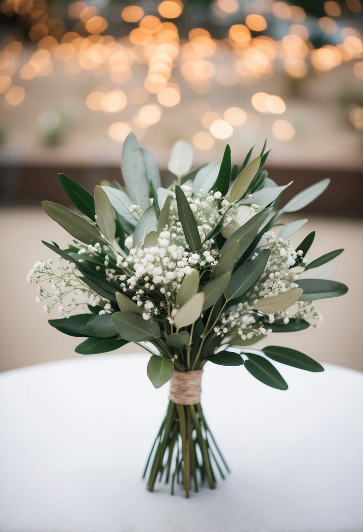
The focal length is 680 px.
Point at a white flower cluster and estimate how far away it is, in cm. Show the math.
Position in the image: (63, 288)
Edge pixels: (31, 270), (110, 310)
Span in pixels = √((110 - 31)² + (310 - 270)²) = 89 px
True span ≈ 8.4 cm
Distance = focal length · true span / span in pixels = 680 · 8.4 / 89 = 64.2 cm
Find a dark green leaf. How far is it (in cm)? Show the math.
Position in the image: (188, 221)
Edge pixels: (177, 185), (197, 250)
Span in pixels = √((197 - 177)² + (250 - 185)²) = 68 px
True span ≈ 6.1 cm
Distance = focal length · true span / span in pixels = 680 · 6.1 / 68 = 61.0 cm
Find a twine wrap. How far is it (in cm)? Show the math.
Position in the image: (185, 387)
Edge pixels: (176, 404), (196, 369)
Span in pixels = √((196 - 176)² + (404 - 369)²) = 40 px
True span ≈ 3.9 cm
Distance = focal length · true span / span in pixels = 680 · 3.9 / 40 = 66.3 cm
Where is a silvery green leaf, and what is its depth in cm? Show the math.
Position in the image: (135, 172)
Edge pixels: (128, 133), (142, 210)
Span in pixels = √((142 - 128)² + (210 - 133)²) = 78 px
True span ≈ 8.1 cm
Distance = focal length · true span / span in pixels = 680 · 8.1 / 78 = 70.6 cm
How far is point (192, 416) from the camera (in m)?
0.68
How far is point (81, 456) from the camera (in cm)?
73.3
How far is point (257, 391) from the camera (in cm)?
89.4
